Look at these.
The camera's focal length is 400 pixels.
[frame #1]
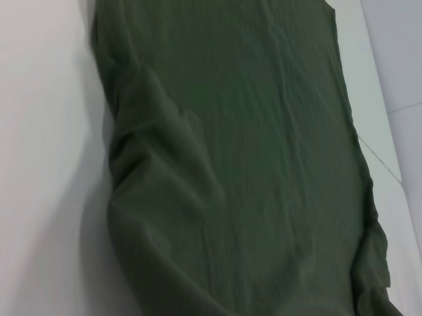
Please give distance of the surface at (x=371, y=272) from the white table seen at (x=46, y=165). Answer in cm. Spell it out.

Forty-three centimetres.

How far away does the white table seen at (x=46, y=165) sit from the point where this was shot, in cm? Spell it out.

Eighteen centimetres.

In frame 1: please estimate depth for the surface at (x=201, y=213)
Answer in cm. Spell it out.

Twenty-five centimetres.

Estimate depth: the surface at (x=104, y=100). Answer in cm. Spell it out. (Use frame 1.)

Twenty-two centimetres.

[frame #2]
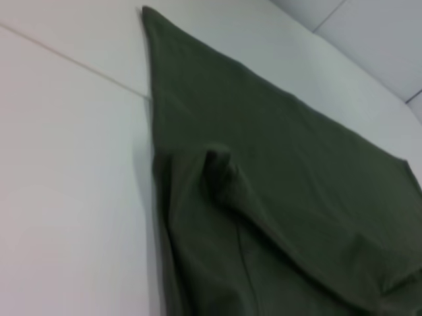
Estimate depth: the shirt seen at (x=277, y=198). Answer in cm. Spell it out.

Thirty-six centimetres.

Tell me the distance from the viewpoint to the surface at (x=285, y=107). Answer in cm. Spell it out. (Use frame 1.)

Forty-four centimetres.

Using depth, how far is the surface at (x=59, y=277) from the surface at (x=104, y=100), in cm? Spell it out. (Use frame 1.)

Ten centimetres.

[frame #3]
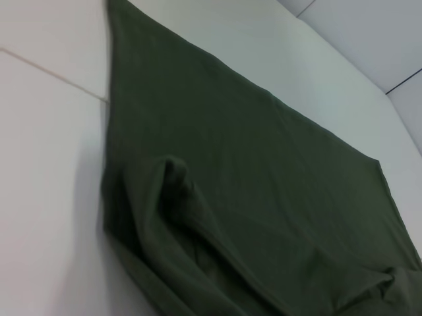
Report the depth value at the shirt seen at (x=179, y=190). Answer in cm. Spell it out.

Thirty centimetres.

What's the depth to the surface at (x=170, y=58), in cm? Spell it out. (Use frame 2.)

Forty-one centimetres.

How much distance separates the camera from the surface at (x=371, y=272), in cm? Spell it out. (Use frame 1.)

Forty-nine centimetres.

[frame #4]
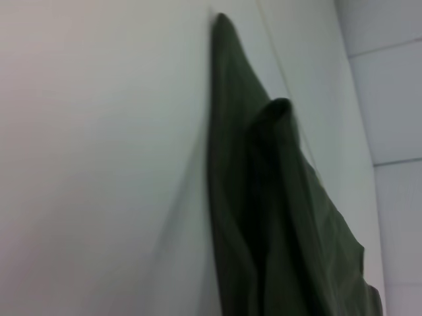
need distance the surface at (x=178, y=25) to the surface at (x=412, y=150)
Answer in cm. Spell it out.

One hundred twelve centimetres.

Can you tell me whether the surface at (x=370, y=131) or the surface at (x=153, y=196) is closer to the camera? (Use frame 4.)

The surface at (x=153, y=196).

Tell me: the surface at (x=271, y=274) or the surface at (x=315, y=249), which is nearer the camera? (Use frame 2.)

The surface at (x=271, y=274).

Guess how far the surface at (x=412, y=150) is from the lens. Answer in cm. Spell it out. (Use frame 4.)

One hundred fifteen centimetres.

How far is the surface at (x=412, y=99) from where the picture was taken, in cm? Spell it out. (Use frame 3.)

One hundred eight centimetres.

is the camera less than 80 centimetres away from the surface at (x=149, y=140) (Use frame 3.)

Yes.

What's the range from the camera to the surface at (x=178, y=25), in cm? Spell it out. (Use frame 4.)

Twenty-one centimetres.

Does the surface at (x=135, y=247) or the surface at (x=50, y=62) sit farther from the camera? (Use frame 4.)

The surface at (x=135, y=247).

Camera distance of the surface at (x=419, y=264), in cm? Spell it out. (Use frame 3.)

Fifty-seven centimetres.

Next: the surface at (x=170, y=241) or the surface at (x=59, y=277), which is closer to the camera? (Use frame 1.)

The surface at (x=59, y=277).

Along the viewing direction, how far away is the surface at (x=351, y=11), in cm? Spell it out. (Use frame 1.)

Ninety-six centimetres.

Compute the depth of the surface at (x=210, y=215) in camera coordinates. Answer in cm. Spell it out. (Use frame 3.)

Thirty-two centimetres.

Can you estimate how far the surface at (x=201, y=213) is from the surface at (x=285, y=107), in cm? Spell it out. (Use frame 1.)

Twenty-three centimetres.

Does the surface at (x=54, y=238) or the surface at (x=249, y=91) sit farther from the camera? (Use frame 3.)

The surface at (x=249, y=91).

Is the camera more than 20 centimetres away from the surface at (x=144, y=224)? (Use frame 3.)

Yes.

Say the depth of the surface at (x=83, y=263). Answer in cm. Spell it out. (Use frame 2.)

Twenty-one centimetres.

